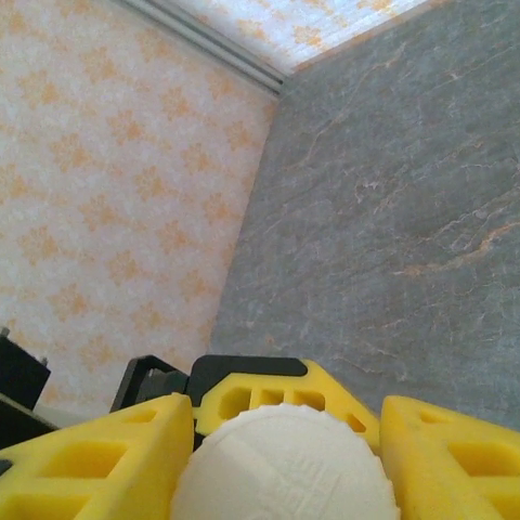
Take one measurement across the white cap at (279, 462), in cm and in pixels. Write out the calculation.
Actual size ≈ 3.4 cm
Edges: (190, 462), (379, 462)
Size in pixels = 379 - 190 = 189 px
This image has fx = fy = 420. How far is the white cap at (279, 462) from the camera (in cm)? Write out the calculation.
Depth = focal length * actual size / size in pixels = 420 * 3.4 / 189 = 7.6 cm
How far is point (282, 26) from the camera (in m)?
0.64
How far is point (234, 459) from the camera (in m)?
0.07
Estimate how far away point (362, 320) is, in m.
0.45
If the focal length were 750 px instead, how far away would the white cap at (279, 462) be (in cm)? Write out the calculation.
Depth = focal length * actual size / size in pixels = 750 * 3.4 / 189 = 13.5 cm
